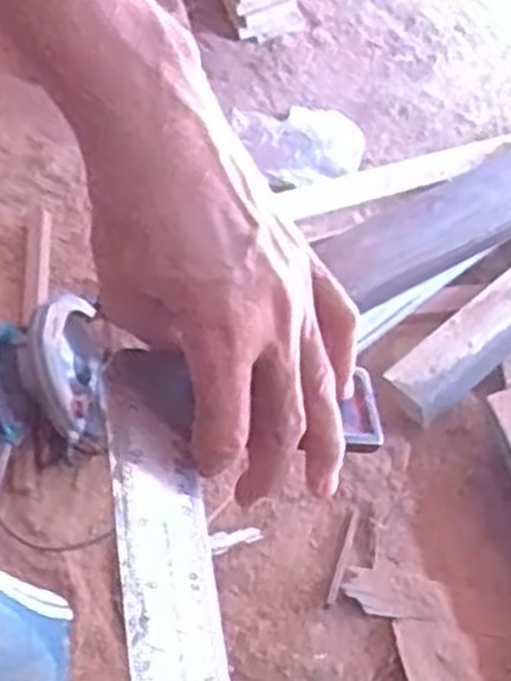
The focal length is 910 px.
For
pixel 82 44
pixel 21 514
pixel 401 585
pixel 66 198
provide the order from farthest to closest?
pixel 66 198
pixel 21 514
pixel 401 585
pixel 82 44

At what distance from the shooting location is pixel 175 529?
35.0 cm

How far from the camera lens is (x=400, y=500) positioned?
1.166 m

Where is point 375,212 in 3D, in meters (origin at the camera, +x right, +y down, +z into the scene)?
(0.172, -0.182, 1.323)

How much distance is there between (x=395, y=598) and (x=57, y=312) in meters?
0.549

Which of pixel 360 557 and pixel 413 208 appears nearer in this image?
pixel 360 557

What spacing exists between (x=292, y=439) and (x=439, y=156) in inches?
43.37

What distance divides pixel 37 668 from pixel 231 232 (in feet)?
1.792

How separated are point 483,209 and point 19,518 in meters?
0.734

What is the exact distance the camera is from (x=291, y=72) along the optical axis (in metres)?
1.586

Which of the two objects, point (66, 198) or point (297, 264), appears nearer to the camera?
point (297, 264)

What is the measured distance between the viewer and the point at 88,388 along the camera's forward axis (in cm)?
124.5

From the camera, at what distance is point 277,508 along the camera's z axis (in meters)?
1.194

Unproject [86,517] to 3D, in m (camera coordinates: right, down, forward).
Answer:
(-0.228, 0.240, 1.242)

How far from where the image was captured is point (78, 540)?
1.200 m

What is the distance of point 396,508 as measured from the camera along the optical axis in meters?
1.161

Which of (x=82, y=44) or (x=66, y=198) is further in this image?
(x=66, y=198)

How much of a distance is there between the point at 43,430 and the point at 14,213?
0.409 m

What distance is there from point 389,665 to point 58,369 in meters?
0.552

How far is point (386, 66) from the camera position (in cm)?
152.9

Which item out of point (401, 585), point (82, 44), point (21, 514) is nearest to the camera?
point (82, 44)

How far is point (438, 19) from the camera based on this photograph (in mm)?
1538

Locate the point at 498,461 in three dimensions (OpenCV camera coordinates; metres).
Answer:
(0.307, 0.153, 1.131)
